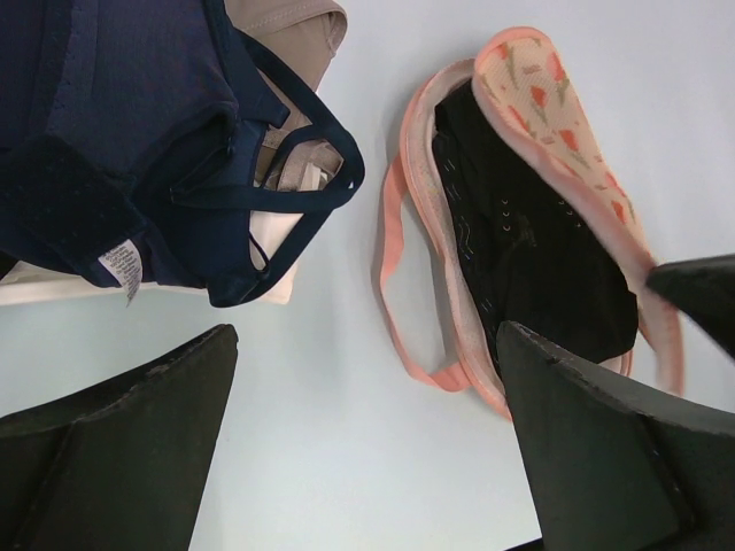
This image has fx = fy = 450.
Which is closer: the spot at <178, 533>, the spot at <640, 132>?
I'd say the spot at <178, 533>.
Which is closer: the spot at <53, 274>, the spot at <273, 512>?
I'd say the spot at <53, 274>.
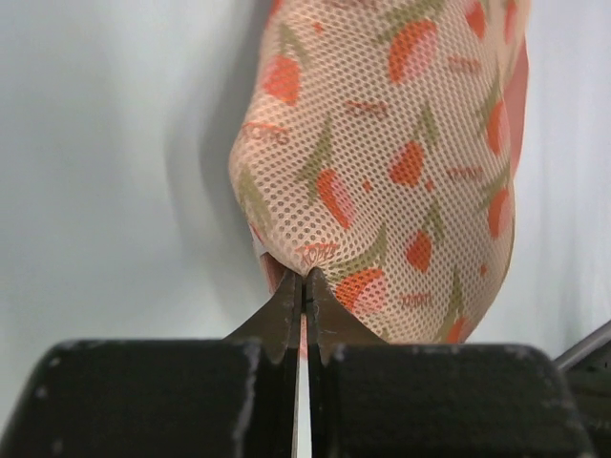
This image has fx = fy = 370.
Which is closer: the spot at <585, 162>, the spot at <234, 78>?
I'd say the spot at <234, 78>.
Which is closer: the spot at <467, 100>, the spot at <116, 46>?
I'd say the spot at <116, 46>.
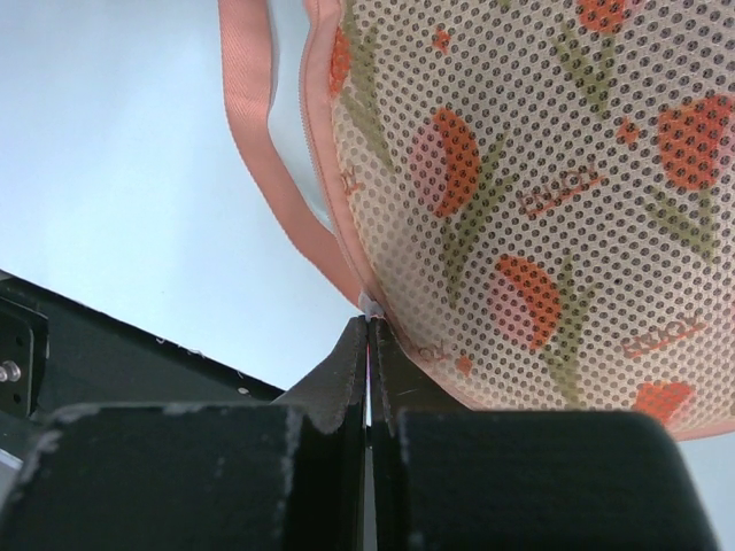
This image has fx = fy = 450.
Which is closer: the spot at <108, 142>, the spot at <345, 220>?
I'd say the spot at <345, 220>.
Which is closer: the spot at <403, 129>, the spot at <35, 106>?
I'd say the spot at <403, 129>.
